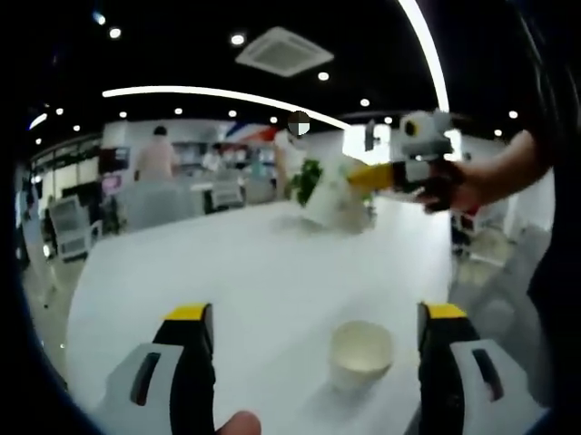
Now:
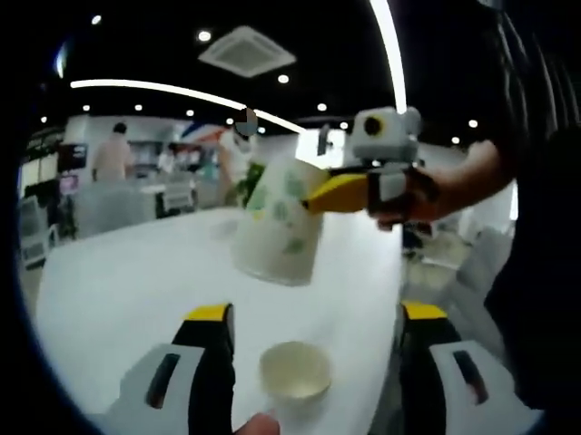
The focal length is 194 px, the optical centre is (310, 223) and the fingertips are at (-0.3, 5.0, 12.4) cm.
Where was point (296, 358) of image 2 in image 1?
[362, 336]
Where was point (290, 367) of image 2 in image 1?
[356, 344]
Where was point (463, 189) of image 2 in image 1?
[499, 179]
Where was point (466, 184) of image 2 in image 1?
[501, 174]
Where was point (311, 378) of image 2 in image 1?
[375, 355]
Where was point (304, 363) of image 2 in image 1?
[369, 340]
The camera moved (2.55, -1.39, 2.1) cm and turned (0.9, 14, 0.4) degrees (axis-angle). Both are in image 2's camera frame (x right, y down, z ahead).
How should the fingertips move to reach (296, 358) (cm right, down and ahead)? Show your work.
In image 1: (362, 336)
Lens distortion: too large to triangulate
Depth by eye ~ 16.1 cm
Right of the camera ~ -1.5 cm
Down from the camera ~ 13.7 cm
From the fingertips = (right, down, depth) - fingertips = (-1.5, 13.7, 16.1) - (-0.3, 5.0, 12.4) = (-1.2, 8.7, 3.7) cm
Is that point where the fingertips would close? no
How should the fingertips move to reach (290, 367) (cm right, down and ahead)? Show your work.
In image 1: (356, 344)
Lens distortion: too large to triangulate
Depth by eye ~ 14.9 cm
Right of the camera ~ -1.9 cm
Down from the camera ~ 14.1 cm
From the fingertips = (right, down, depth) - fingertips = (-1.9, 14.1, 14.9) - (-0.3, 5.0, 12.4) = (-1.6, 9.1, 2.5) cm
Is that point where the fingertips would close? no
